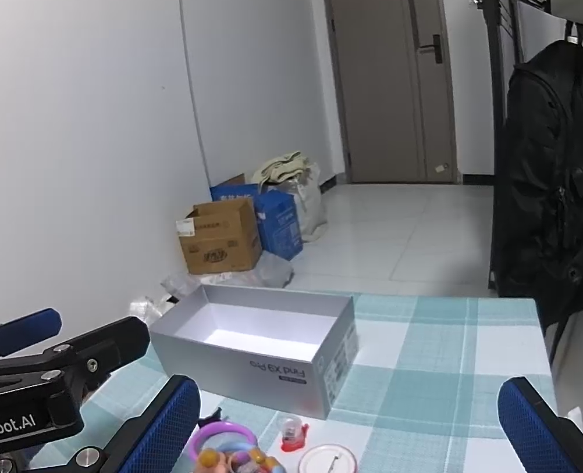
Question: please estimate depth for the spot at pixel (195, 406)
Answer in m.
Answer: 0.10

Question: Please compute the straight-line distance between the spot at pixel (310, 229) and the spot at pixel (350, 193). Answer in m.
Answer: 0.80

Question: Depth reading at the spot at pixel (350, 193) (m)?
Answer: 2.45

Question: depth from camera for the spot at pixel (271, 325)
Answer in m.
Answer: 0.37

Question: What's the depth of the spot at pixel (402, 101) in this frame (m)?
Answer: 2.31

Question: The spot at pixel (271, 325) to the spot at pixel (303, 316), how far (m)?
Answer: 0.04

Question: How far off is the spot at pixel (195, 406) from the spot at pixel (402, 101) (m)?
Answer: 2.56

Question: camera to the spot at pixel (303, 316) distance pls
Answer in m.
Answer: 0.35

